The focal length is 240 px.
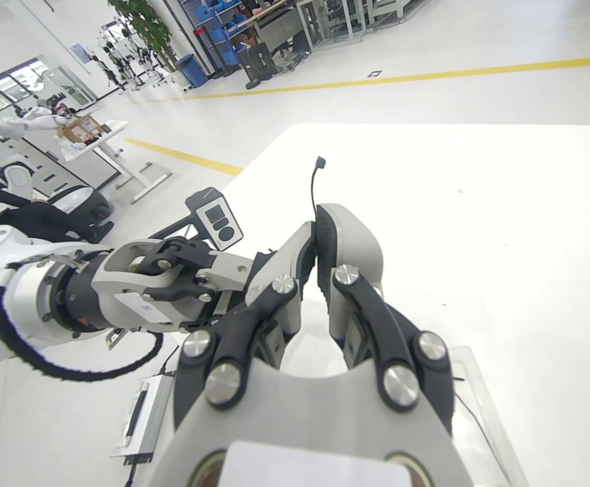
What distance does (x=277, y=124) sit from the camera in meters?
2.378

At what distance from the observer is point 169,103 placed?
456.0 centimetres

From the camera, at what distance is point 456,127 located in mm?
408

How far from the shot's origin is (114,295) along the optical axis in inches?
7.28

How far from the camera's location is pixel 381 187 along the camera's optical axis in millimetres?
405

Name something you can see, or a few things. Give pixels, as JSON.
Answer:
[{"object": "zip tie", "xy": [313, 187]}, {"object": "clear tray", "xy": [491, 410]}]

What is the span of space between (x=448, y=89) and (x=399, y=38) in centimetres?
152.7

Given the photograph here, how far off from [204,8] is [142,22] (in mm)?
1233

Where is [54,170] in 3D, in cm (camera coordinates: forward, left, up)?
(271.7, 257.1, 81.5)

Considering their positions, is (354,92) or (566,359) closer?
(566,359)

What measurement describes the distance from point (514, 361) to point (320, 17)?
4700 millimetres

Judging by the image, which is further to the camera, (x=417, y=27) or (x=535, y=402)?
(x=417, y=27)

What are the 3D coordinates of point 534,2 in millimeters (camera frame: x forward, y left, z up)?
(1737, -2223, 2233)

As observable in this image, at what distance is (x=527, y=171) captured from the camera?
304 millimetres

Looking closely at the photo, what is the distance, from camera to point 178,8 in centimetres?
362.9

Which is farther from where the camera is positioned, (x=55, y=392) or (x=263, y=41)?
(x=263, y=41)

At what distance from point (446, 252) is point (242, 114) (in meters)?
3.231

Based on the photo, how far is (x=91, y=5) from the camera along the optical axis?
14.610ft
